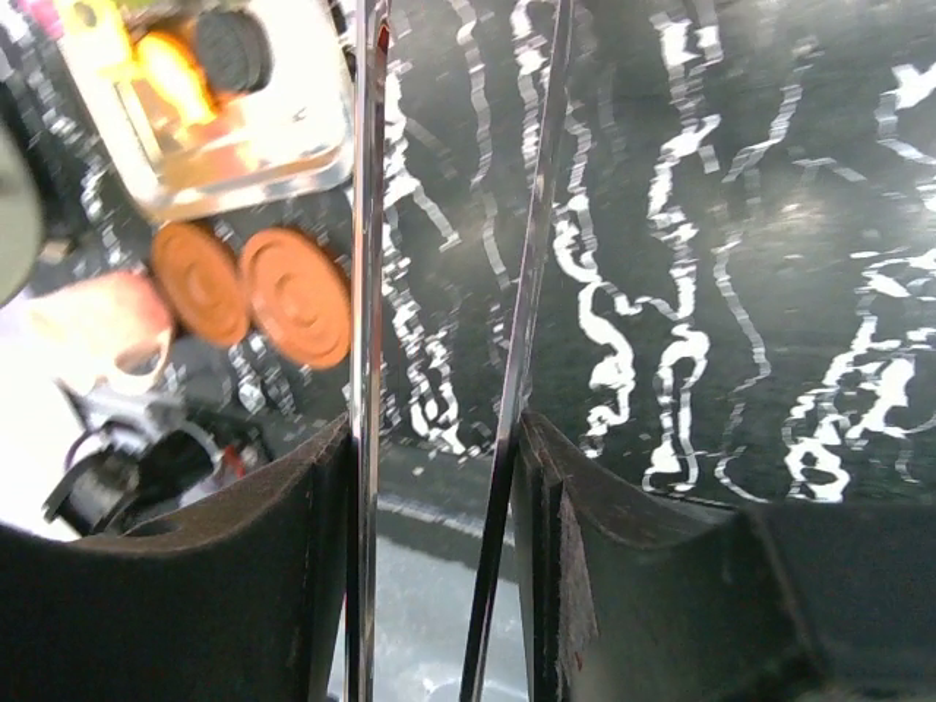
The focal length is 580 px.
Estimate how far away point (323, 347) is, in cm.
42.7
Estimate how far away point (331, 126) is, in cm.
34.0
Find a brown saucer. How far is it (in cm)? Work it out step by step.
Location: (193, 263)
Endpoints: (170, 224), (238, 342)
Size in pixels = sqrt((238 - 170)^2 + (342 - 224)^2) = 136 px
Physical size ≈ 10.6 cm
Depth = focal length * physical size / size in pixels = 580 * 10.6 / 136 = 45.2 cm
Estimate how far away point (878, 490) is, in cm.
27.6
